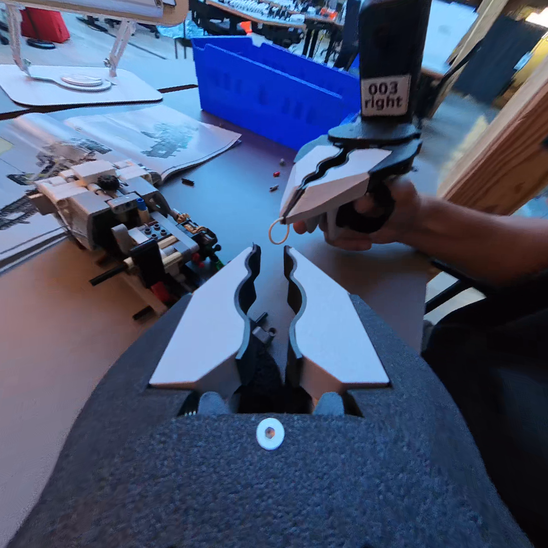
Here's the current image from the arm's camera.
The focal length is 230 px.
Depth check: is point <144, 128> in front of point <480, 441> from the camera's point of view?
no
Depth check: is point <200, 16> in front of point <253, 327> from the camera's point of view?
no
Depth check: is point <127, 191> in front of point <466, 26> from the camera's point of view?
yes
